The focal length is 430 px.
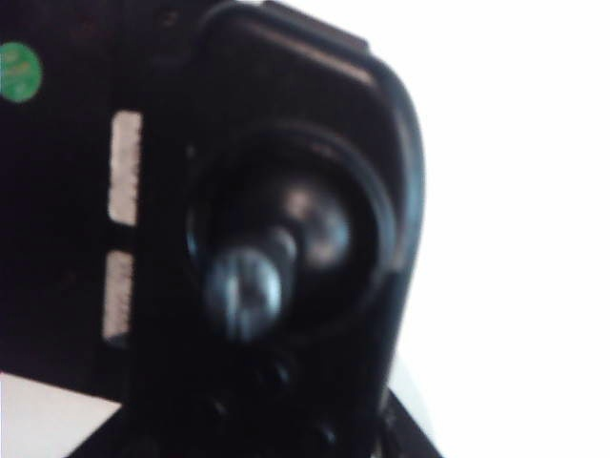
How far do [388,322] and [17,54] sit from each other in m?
0.07

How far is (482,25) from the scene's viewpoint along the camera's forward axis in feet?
0.28

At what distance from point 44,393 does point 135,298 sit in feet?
0.30

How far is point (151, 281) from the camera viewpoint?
62mm

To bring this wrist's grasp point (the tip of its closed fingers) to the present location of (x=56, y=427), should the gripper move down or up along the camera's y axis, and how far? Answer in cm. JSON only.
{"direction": "down", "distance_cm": 2.3}

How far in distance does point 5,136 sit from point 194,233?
0.04 meters

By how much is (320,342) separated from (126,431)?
0.115 ft

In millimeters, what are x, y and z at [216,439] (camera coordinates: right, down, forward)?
(-14, 32, 67)

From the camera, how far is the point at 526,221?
0.312ft

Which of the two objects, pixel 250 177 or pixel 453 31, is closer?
pixel 250 177

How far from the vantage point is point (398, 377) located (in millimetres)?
110

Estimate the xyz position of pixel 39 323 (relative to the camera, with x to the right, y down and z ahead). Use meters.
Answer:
(-0.048, 0.017, 0.078)

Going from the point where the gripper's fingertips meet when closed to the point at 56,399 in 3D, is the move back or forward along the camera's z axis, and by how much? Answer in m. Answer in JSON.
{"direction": "forward", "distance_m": 0.032}

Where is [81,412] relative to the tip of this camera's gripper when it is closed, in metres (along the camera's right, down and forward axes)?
(-0.058, 0.017, 0.032)

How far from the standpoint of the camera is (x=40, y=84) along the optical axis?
0.07 metres

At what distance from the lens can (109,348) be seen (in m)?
0.08

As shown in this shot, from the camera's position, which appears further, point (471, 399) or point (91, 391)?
point (471, 399)

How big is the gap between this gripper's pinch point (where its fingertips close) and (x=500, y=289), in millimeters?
58

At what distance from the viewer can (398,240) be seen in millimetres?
60

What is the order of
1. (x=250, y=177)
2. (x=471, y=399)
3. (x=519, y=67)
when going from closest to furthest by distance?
(x=250, y=177) < (x=519, y=67) < (x=471, y=399)

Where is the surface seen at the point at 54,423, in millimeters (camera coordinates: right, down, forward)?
(-77, 59, 131)

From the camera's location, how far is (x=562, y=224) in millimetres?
94

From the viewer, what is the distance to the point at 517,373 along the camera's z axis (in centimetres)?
10.5

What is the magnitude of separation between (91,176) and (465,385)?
3.74 inches

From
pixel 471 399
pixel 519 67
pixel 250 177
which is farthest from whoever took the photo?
pixel 471 399
